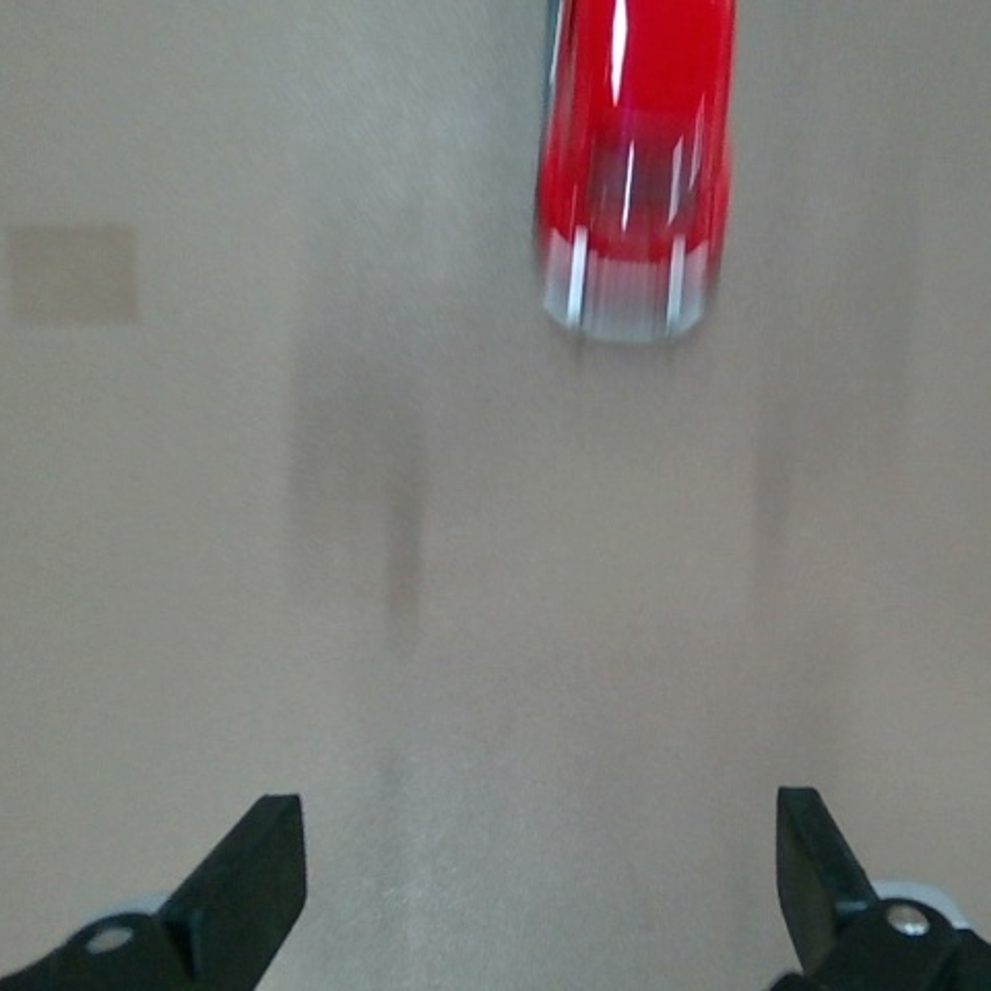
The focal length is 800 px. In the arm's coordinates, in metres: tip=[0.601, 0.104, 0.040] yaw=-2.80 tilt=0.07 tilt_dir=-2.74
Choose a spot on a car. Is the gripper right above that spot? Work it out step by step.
Car: pixel (636, 102)
Going straight down, the gripper lands at: (544, 733)
Gap right in the picture ≈ 0.022 m
Gap up in the picture ≈ 0.142 m
Picture right, in the arm's axes = (cos(yaw), sin(yaw)) = (cos(-2.80), sin(-2.80)) = (-0.942, -0.335)
Picture up, in the arm's axes = (-sin(yaw), cos(yaw)) = (0.335, -0.942)
Move = gap right × picture right + gap up × picture up = 0.022 × (-0.942, -0.335) + 0.142 × (0.335, -0.942) = (0.027, -0.141) m
Target = tip + move = (0.601, 0.104) + (0.027, -0.141) = (0.628, -0.037) m
Distance to move = √(0.027² + (-0.141)²) = 0.144 m
Lined up (within 0.02 m)? 0.144 ≥ 0.02, so no
